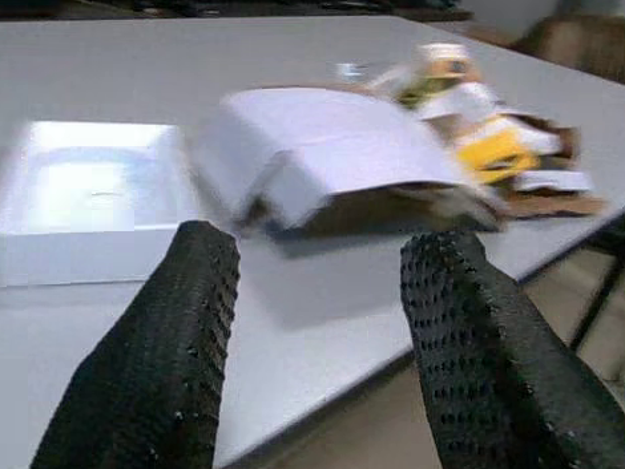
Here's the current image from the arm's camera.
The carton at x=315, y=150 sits 303 mm from the camera.
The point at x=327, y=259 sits 326 mm from the camera.
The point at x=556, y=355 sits 67 mm from the camera.
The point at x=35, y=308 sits 250 mm from the camera.
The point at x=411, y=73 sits 509 mm from the camera.
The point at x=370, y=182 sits 286 mm from the camera.
